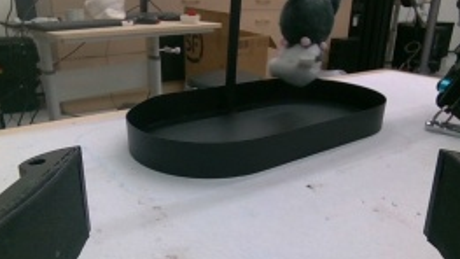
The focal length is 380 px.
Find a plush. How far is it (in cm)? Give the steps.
Position in the image: (310, 9)
Endpoints: (280, 19), (331, 29)
Span in the image = sqrt((331 - 280)^2 + (29 - 19)^2) = 52 px
Real span ≈ 6.0 cm
Distance from the camera = focal length * real span / span in the image = 380 * 6.0 / 52 = 43.8 cm
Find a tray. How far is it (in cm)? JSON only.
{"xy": [214, 132], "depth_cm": 39.2}
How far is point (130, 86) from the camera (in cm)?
208.2
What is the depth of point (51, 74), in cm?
169.5
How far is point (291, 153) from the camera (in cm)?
32.4
